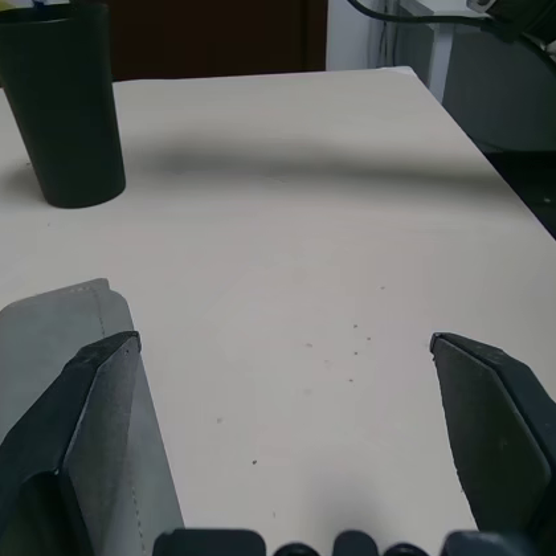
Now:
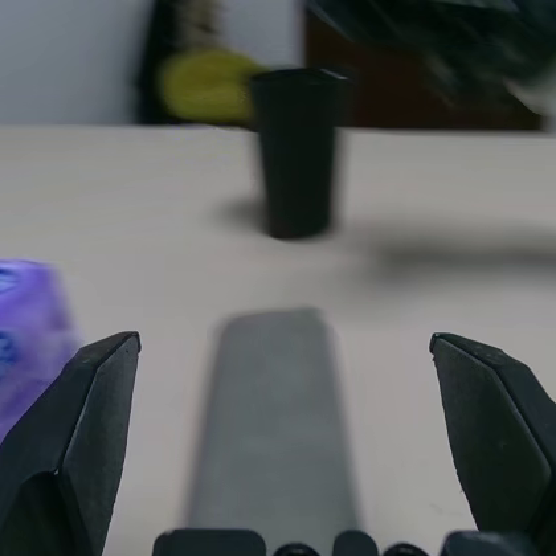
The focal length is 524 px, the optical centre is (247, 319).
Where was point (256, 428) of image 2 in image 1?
hidden
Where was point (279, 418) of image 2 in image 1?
hidden
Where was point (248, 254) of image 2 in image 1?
[24, 231]
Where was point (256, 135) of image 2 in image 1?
[3, 91]
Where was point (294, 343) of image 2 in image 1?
[77, 327]
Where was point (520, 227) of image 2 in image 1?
[302, 165]
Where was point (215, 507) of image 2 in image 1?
hidden
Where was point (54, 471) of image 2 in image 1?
on the gripper
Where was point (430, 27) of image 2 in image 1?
out of view
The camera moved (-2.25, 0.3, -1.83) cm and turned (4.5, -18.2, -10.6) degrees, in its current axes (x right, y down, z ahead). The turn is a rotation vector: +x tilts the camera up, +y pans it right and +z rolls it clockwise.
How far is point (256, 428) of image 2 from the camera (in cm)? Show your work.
Same point in image 1: hidden, so can't triangulate
Estimated depth: about 19.6 cm
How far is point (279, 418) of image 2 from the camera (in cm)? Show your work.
Same point in image 1: hidden, so can't triangulate
Estimated depth: about 19.9 cm
